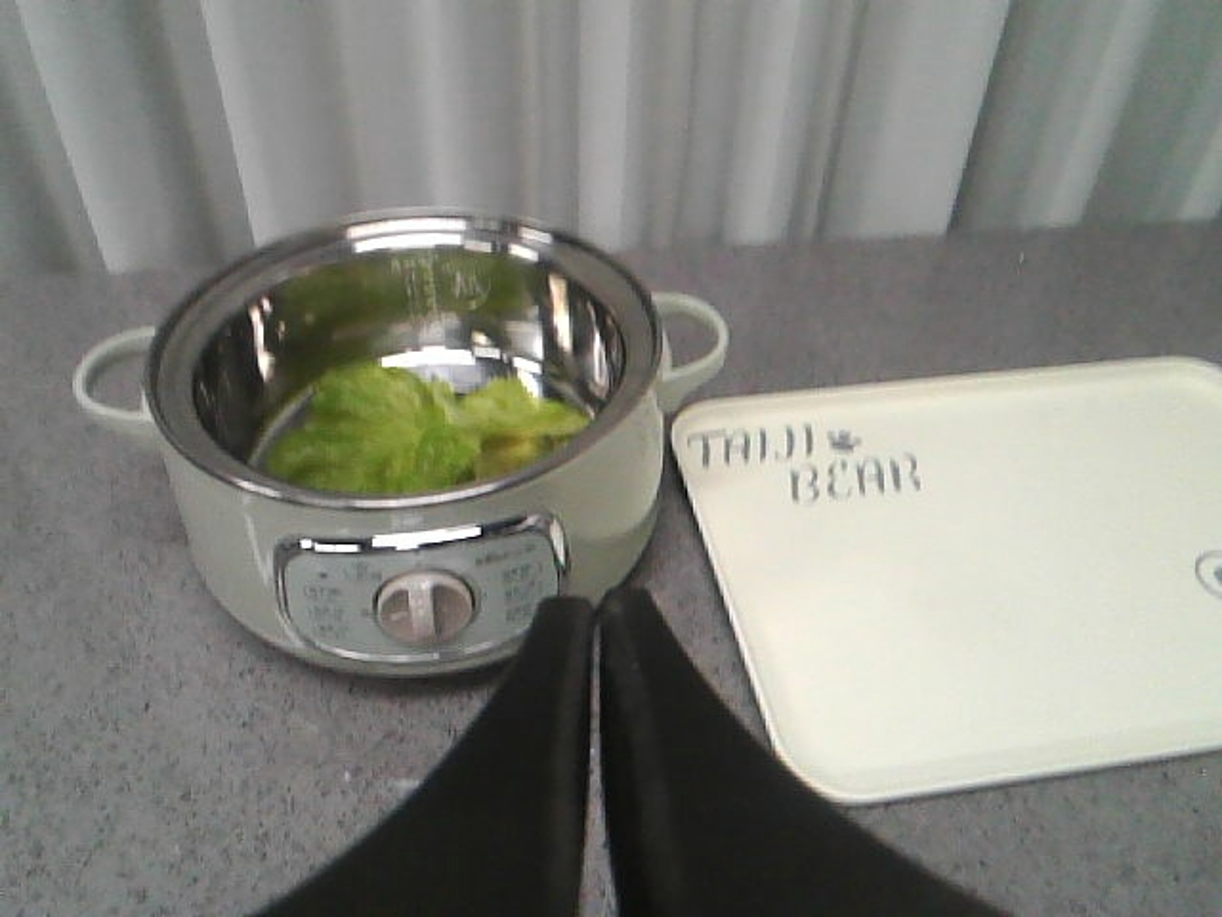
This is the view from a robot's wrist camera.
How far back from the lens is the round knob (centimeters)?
37.2 centimeters

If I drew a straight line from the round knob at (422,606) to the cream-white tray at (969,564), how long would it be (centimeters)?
30.0 centimeters

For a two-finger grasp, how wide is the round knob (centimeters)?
3.9 centimeters

